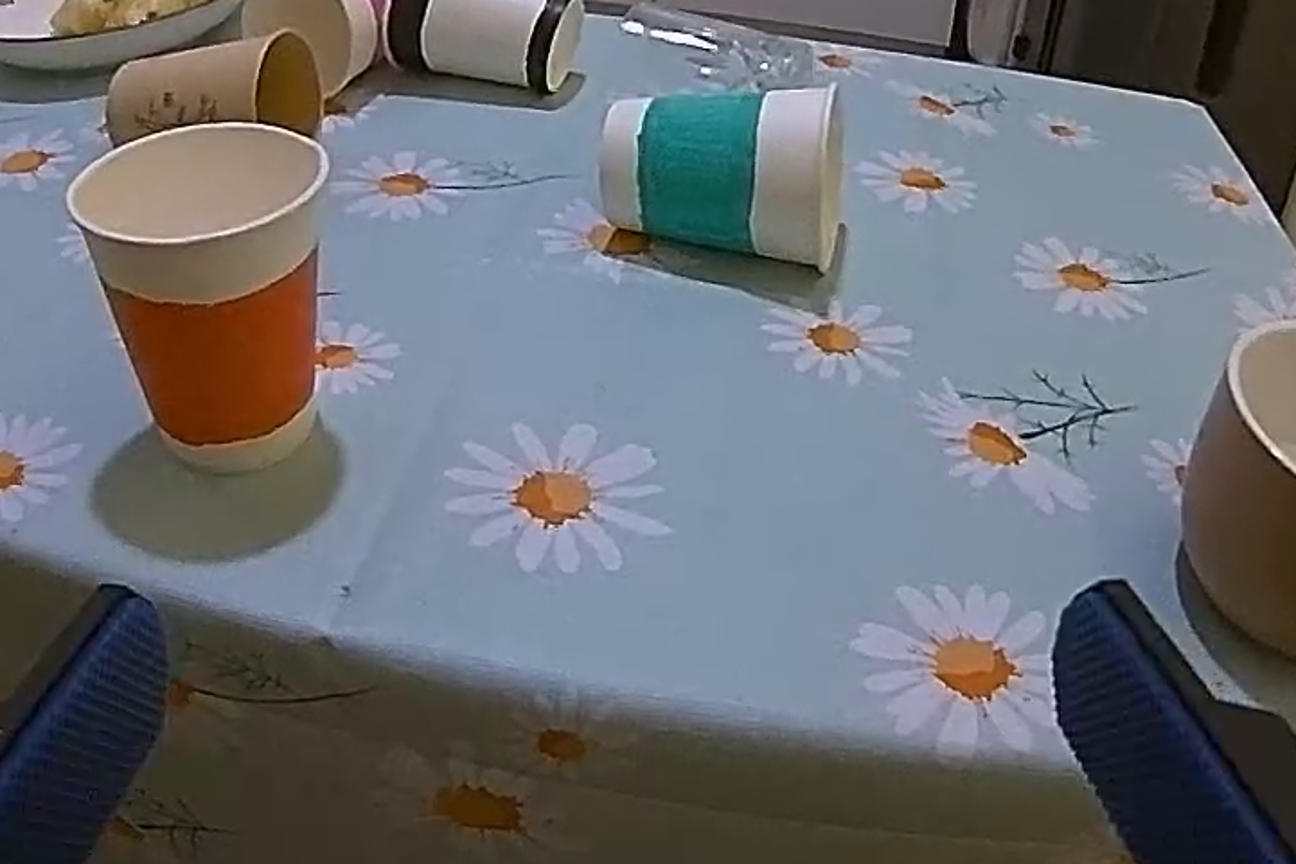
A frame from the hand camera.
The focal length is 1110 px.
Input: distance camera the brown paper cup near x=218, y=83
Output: 45.7 cm from the camera.
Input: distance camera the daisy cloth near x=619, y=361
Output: 39.4 cm from the camera.
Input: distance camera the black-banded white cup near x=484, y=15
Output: 56.3 cm from the camera.
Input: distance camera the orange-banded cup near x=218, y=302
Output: 29.5 cm from the camera.
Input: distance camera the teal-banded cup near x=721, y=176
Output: 42.4 cm from the camera.
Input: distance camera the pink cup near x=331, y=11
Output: 54.2 cm from the camera.
